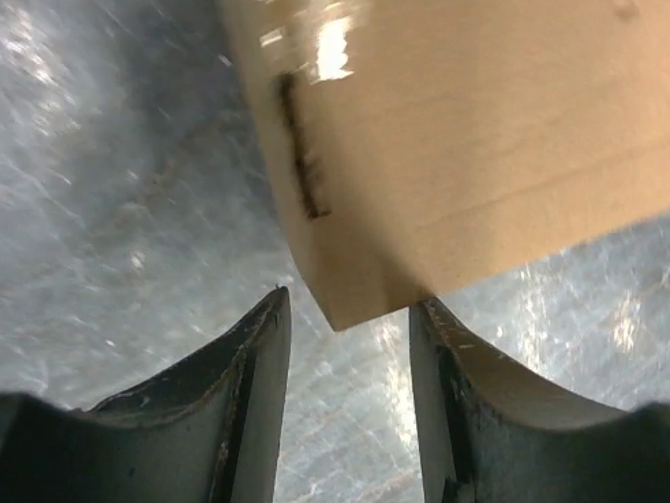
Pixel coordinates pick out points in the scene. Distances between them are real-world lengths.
distance from the spot at 324,427 to the spot at 90,160: 131mm
distance from the spot at 588,331 to the spot at 51,41: 225mm
distance from the spot at 549,417 to the spot at 68,201: 129mm
